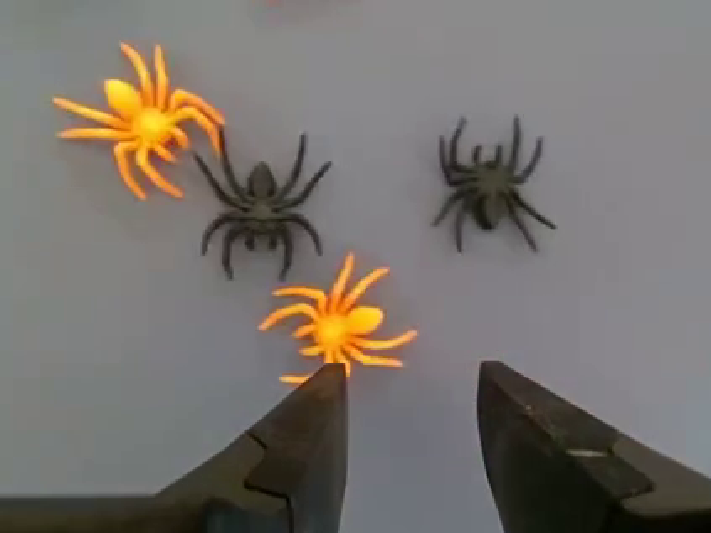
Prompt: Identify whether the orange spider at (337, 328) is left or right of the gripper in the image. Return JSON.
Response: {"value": "left"}

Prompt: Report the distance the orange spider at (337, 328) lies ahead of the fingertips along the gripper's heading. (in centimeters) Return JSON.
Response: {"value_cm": 1.6}

